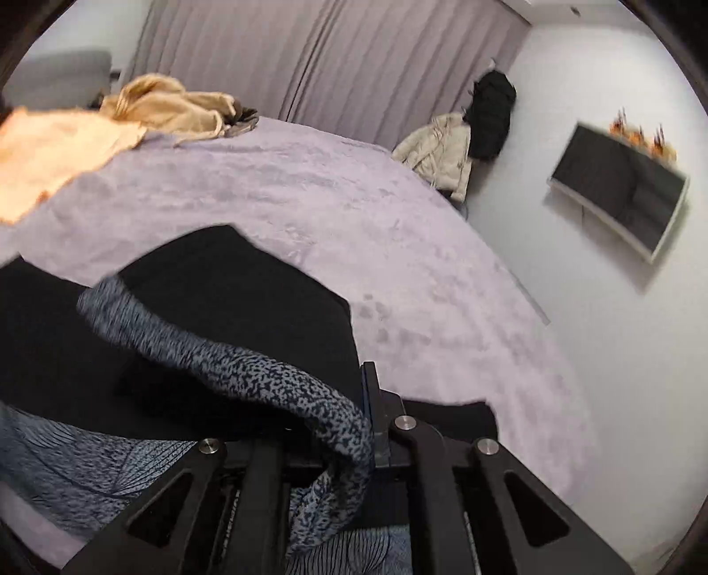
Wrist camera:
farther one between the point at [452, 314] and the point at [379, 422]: The point at [452, 314]
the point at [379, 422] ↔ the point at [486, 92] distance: 200 cm
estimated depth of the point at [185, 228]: 30 cm
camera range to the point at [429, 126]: 163 cm
